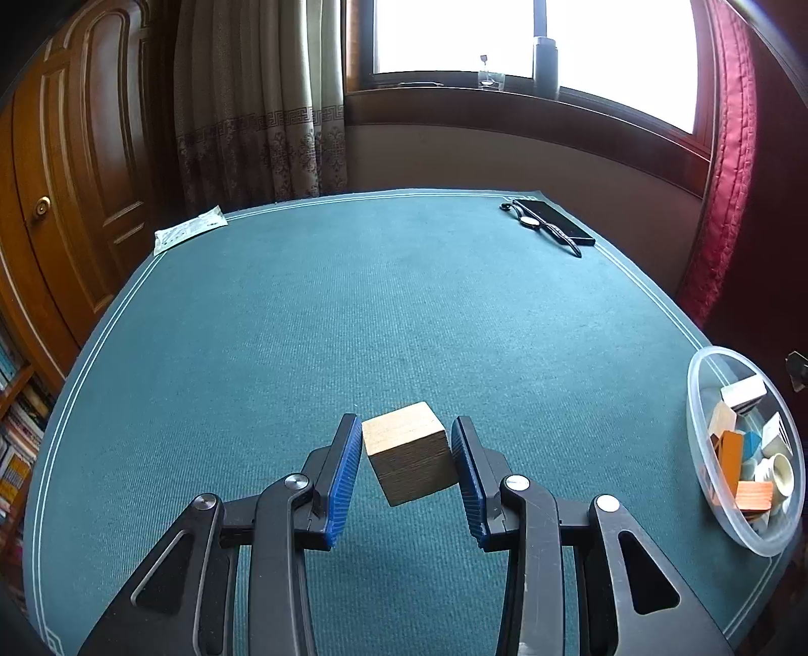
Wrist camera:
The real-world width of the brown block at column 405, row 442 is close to 2.7 centimeters.
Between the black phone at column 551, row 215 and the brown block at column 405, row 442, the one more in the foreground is the brown block.
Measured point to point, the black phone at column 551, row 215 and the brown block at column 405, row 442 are 50.8 centimeters apart.
